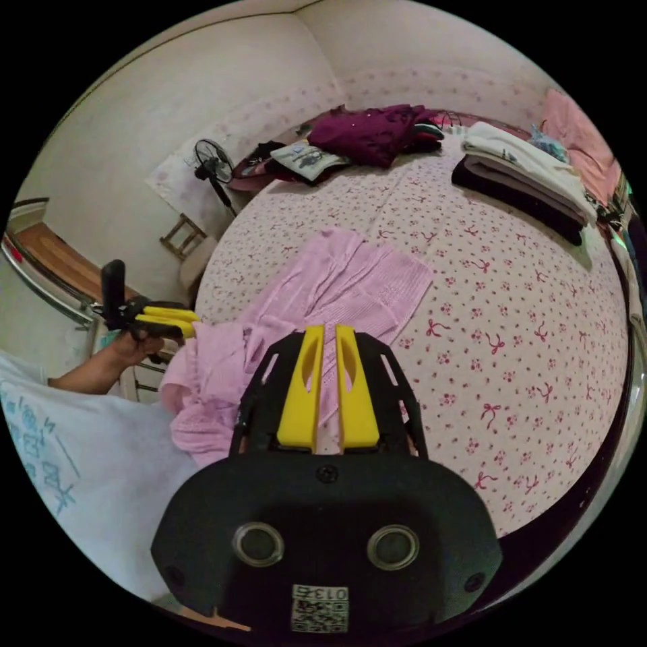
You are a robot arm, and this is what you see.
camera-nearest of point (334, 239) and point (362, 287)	point (362, 287)
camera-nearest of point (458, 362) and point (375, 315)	point (458, 362)
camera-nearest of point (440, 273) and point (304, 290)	point (440, 273)
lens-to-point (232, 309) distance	41.9 centimeters
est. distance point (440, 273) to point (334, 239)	22.2 centimeters
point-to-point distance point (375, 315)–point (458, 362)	13.7 centimeters
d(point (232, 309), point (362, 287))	30.6 centimeters
